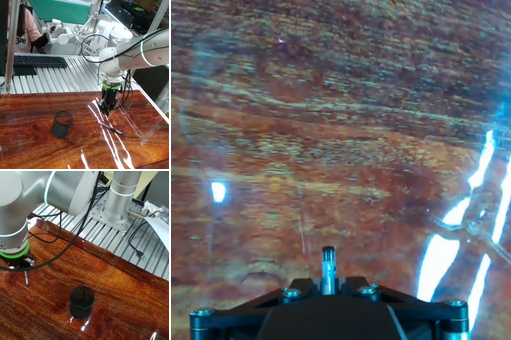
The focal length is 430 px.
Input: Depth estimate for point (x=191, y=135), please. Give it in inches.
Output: 13.2 in
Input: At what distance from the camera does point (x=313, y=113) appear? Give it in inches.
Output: 13.8 in
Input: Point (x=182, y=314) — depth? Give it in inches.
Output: 15.0 in
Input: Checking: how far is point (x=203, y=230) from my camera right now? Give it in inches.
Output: 14.2 in
